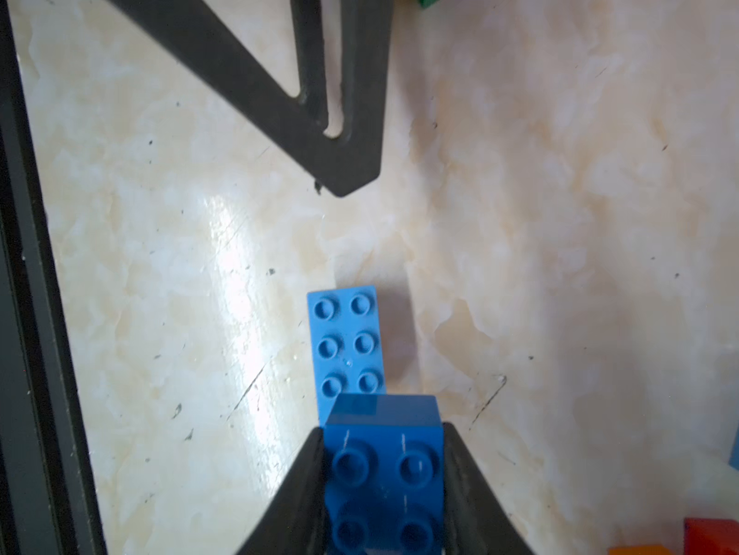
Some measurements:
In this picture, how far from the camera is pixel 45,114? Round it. 19 cm
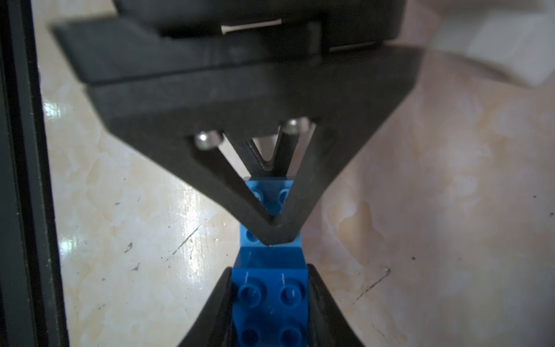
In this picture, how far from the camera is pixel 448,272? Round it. 14 cm
